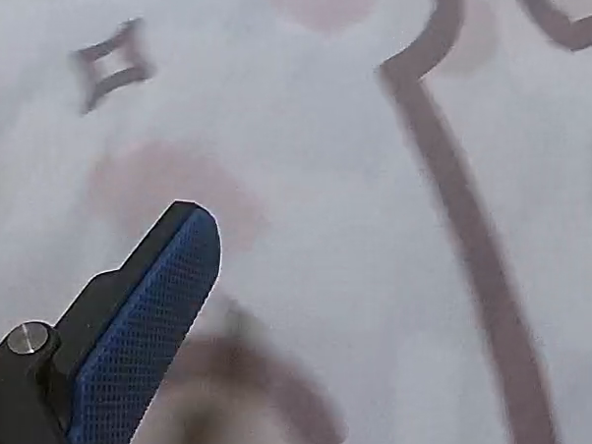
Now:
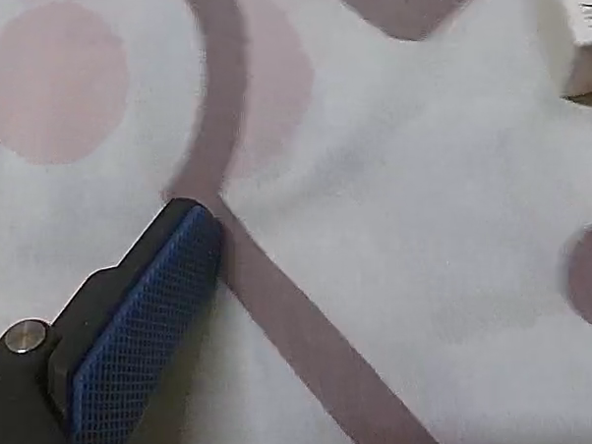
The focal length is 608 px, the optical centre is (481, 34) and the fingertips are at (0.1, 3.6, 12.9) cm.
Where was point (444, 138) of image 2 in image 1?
[570, 107]
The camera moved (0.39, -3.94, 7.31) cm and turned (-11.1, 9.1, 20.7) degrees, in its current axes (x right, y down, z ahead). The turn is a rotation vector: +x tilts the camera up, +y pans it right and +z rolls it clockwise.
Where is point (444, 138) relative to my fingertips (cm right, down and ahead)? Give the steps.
Same point in image 1: (570, 107)
Lens distortion: small
Corrected for the turn = (570, 107) rotated by (11.1, -9.1, -20.7) degrees = (473, -28)
Shift in y = -28 - 138 = -166 px
Pixels from centre = -28 - 34 = -62 px
Depth = (focal length * move down - pixels from centre * move ahead) / shift = (608 * (-3.94) - (-62) * 7.31) / (-166) = (-2395.52 - (-453.22)) / (-166) = -1942.3 / (-166) = 11.7 cm
Right of the camera = (x - centre x) * depth / focal length = (444 - 481) * 11.7 / 608 = -0.7 cm
Down from the camera = (y - centre y) * depth / focal length = (138 - 34) * 11.7 / 608 = 2.0 cm
From the fingertips = (right, down, depth) - fingertips = (-0.7, 2.0, 11.7) - (0.1, 3.6, 12.9) = (-0.8, -1.6, -1.2) cm
Between the fingers? no
